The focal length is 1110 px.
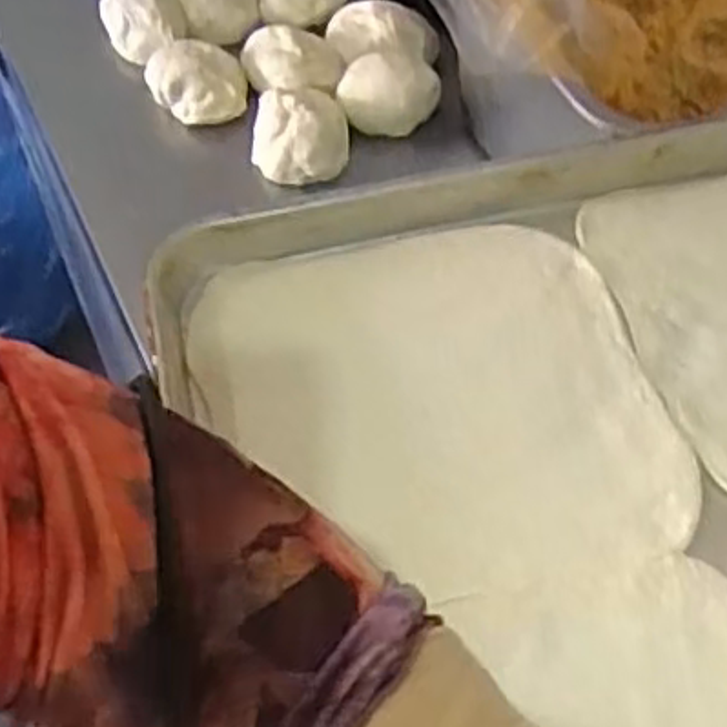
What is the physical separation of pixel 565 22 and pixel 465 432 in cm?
23.0

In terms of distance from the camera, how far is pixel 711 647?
412 millimetres

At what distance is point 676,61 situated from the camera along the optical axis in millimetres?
668

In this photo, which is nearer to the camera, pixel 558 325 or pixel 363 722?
pixel 363 722

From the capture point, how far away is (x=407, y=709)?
257 millimetres

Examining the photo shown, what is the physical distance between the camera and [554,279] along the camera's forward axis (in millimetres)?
519

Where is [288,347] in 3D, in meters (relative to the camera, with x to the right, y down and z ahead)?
(-0.034, -0.007, 0.507)

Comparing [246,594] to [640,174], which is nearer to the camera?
[246,594]

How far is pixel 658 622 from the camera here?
41.9 cm

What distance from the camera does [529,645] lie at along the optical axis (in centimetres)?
41.5

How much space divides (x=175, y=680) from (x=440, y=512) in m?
0.209

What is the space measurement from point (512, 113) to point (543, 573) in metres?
0.423

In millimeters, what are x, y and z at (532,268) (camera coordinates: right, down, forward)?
(78, -44, 524)

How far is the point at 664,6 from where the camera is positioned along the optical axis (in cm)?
70.4

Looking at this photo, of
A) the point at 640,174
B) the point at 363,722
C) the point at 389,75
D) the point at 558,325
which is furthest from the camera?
the point at 389,75

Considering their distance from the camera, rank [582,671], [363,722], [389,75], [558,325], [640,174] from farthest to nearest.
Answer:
[389,75]
[640,174]
[558,325]
[582,671]
[363,722]

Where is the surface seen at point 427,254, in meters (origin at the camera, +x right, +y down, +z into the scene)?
(0.030, -0.053, 0.542)

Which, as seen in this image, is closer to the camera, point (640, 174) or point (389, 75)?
point (640, 174)

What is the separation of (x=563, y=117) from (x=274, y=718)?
0.596 metres

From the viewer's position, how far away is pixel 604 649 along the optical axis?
41.2 centimetres

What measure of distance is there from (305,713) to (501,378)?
258 mm

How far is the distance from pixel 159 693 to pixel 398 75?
612 millimetres

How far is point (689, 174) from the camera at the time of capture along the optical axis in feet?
1.878
